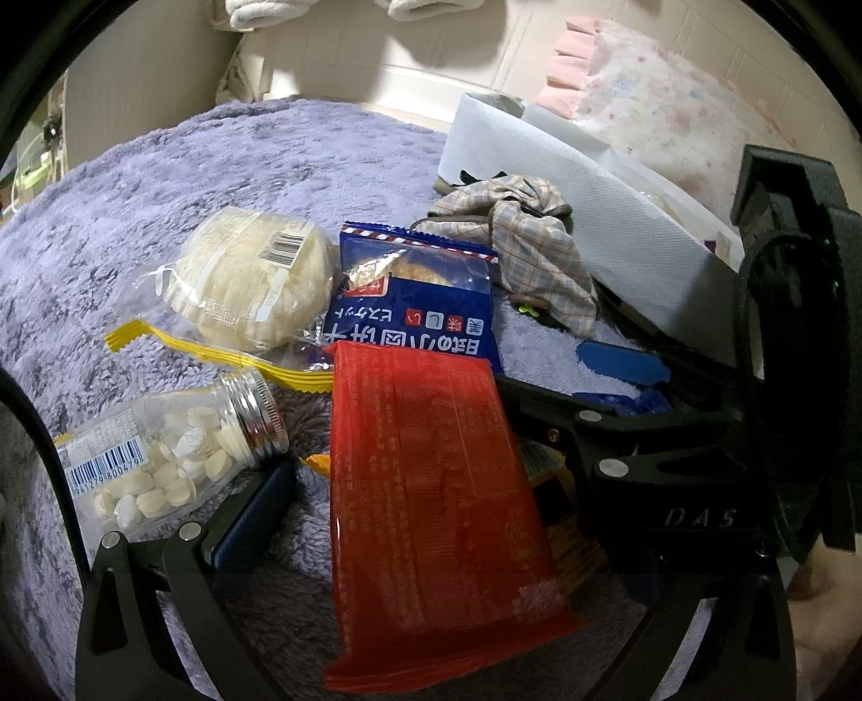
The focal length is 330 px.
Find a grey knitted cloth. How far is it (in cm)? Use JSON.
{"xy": [330, 164], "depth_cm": 24.4}
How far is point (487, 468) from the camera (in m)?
0.087
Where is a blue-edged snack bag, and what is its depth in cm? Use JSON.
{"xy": [411, 288], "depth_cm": 13.0}
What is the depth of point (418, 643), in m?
0.050
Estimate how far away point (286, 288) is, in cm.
10.6
